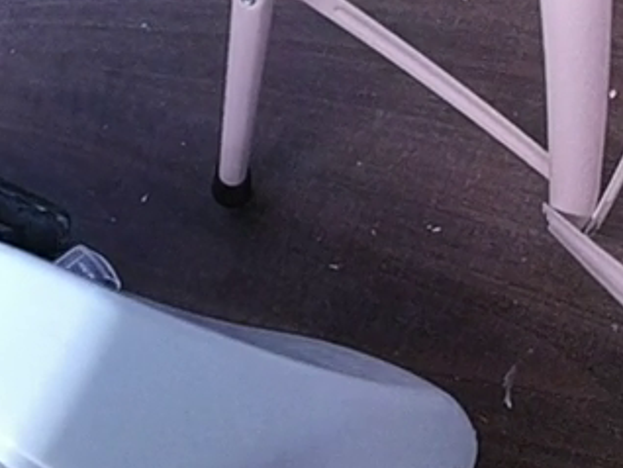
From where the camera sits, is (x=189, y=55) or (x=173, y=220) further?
(x=189, y=55)

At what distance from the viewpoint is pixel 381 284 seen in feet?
0.953

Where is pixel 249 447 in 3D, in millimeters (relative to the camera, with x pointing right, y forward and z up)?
(-10, 110, -37)

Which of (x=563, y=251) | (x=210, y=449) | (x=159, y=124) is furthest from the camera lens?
(x=159, y=124)

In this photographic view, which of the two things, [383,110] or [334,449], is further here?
[383,110]

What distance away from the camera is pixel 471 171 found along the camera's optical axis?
305mm

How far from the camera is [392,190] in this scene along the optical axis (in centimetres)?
31.2

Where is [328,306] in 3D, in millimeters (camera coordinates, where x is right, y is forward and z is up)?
(7, 294, -32)

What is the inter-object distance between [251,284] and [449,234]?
9.4cm

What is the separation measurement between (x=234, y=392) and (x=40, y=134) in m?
0.367

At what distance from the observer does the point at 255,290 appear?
0.308m

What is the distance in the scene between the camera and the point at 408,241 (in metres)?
0.297

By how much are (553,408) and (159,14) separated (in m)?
0.357

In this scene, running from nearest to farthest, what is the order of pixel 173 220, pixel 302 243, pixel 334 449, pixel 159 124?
1. pixel 334 449
2. pixel 302 243
3. pixel 173 220
4. pixel 159 124

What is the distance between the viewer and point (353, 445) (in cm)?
14.5

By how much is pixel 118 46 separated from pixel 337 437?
0.373 meters

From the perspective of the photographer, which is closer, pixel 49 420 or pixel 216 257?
pixel 49 420

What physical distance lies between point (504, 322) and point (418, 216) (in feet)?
0.213

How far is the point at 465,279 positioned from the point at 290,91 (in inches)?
5.93

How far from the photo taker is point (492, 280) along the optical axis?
27.6 cm

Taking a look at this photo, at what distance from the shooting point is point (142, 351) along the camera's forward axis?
8.7 cm

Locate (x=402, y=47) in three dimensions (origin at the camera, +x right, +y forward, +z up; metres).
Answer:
(0.031, 0.213, 0.061)

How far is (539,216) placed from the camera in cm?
28.3
